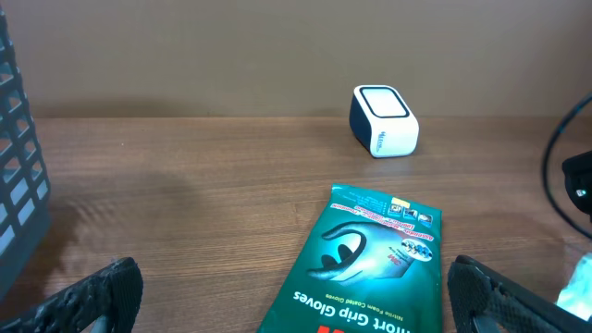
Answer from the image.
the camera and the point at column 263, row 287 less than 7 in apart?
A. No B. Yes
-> A. No
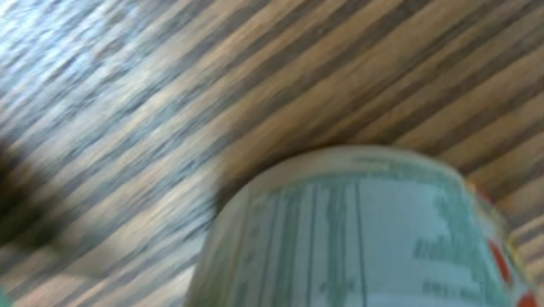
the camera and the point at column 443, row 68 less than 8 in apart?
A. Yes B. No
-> A. Yes
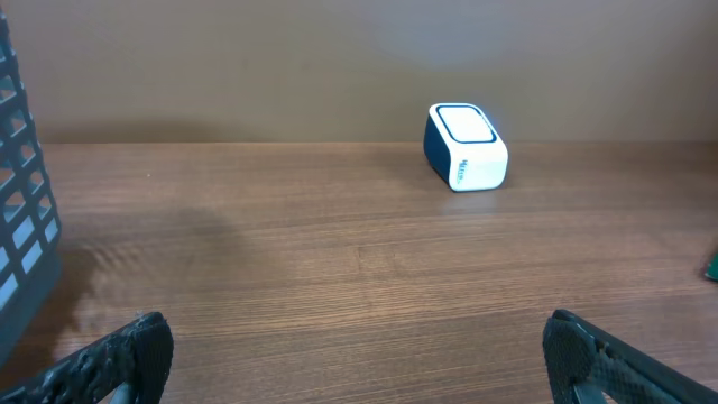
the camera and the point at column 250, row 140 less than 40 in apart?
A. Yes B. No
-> A. Yes
